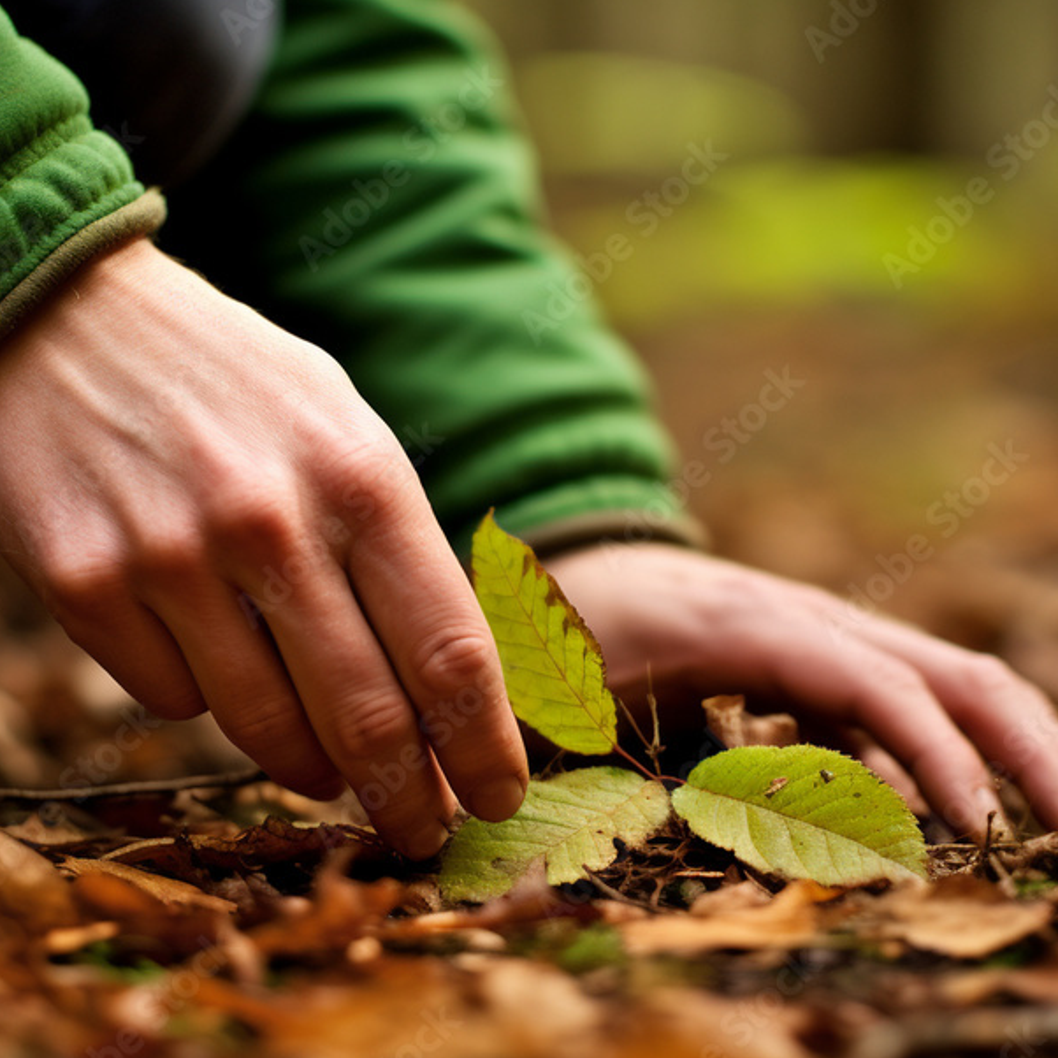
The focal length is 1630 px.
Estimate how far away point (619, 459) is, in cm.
58.9
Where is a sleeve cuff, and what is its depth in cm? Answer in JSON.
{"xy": [28, 297], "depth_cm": 39.1}
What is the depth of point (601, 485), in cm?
57.4
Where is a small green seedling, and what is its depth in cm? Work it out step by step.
Location: (638, 802)
Endpoints: (508, 696), (920, 876)
Span in pixels = sqrt((920 - 508)^2 + (876 - 696)^2) = 450 px
True span: about 11.5 cm
Distance from the camera = focal length * true span / span in pixels = 1630 * 11.5 / 450 = 41.7 cm
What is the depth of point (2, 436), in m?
0.390
